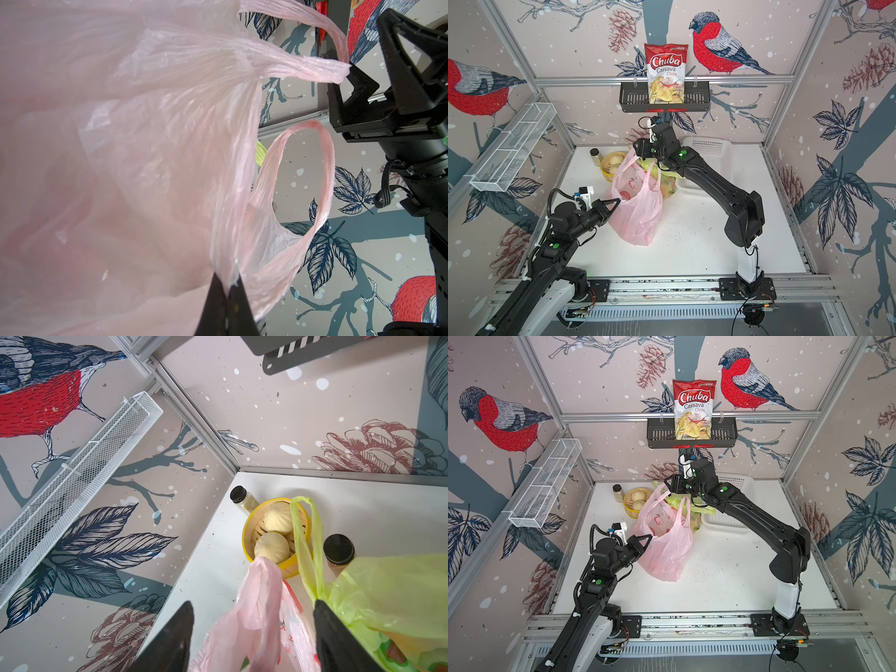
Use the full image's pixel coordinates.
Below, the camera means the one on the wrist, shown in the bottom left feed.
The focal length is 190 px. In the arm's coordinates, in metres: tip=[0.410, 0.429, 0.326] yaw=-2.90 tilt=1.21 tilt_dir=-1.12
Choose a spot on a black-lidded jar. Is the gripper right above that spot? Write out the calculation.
Black-lidded jar: pixel (339, 551)
Going straight down, the gripper lands at: (345, 652)
Error right in the image ≈ 0.037 m (measured parallel to the ground, though from here the point appears left of the landing spot)
Error up in the image ≈ 0.110 m
Image right, in the arm's axes = (cos(yaw), sin(yaw)) = (cos(-2.90), sin(-2.90)) = (-0.971, -0.239)
Image up, in the arm's axes = (-sin(yaw), cos(yaw)) = (0.239, -0.971)
Move = error right × image right + error up × image up = 0.037 × (-0.971, -0.239) + 0.110 × (0.239, -0.971) = (-0.010, -0.116) m
Goal = tip + move = (0.410, 0.429) + (-0.010, -0.116) = (0.400, 0.313) m
Length of the move = √((-0.010)² + (-0.116)²) = 0.116 m
Lined up (within 0.02 m)? 0.116 ≥ 0.02, so no
